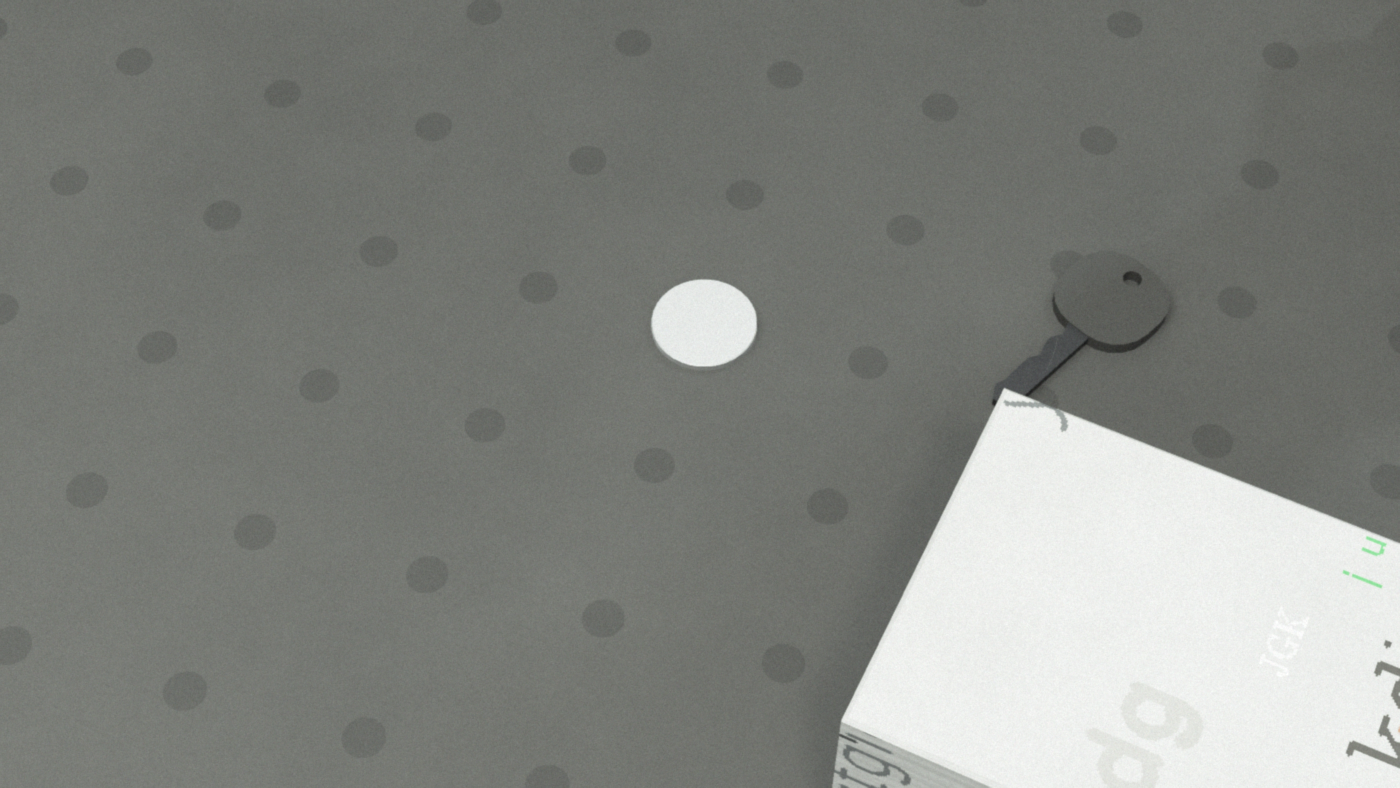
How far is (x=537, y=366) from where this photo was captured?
458mm

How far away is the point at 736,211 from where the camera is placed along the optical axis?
0.48 metres

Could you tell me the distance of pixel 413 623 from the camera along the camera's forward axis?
0.43m

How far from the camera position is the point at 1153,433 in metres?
0.45

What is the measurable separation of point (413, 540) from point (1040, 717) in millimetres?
145

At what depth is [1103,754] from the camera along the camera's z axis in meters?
0.34

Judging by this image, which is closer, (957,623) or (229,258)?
(957,623)

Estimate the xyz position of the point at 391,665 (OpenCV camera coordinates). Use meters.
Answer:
(-0.058, 0.051, 0.421)

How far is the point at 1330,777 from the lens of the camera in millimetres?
336

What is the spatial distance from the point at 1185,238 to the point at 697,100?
0.362 feet

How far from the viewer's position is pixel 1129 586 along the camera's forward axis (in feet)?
1.16

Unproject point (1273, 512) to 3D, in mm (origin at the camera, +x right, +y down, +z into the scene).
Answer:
(92, 19, 361)

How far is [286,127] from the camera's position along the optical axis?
49.3 centimetres

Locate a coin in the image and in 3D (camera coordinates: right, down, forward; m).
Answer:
[704,325], at (0.001, -0.014, 0.462)

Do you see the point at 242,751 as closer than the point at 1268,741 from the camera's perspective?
No

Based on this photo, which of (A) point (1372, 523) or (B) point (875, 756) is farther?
(A) point (1372, 523)

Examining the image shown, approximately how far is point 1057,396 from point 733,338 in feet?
0.22

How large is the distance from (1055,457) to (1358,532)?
0.162ft
